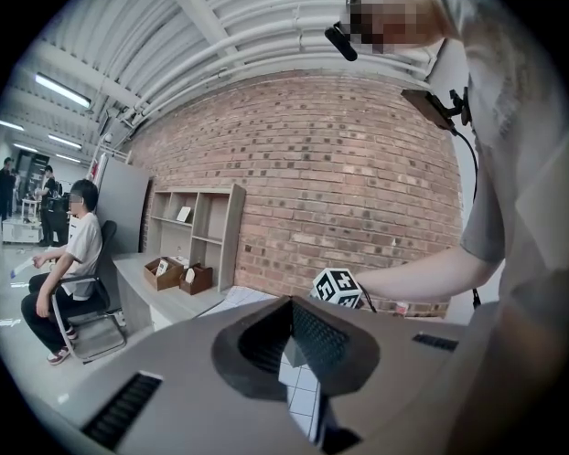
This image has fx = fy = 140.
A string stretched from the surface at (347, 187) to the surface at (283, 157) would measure 415 mm.
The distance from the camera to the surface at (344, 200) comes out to 683 mm.
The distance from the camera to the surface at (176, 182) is 1037 mm.
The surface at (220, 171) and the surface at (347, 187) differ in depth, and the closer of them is the surface at (347, 187).
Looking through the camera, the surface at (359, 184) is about 666 mm away.
